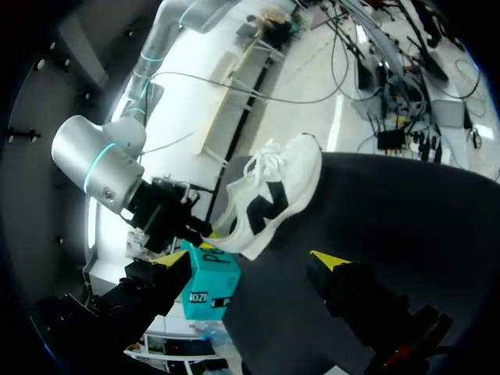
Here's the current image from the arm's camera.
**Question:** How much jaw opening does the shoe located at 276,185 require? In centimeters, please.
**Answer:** Best guess: 11.1 cm.

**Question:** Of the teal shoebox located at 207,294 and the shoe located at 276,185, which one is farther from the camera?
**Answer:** The more distant is the teal shoebox.

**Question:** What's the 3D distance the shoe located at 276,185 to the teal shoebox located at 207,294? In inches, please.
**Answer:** Roughly 18.3 in.

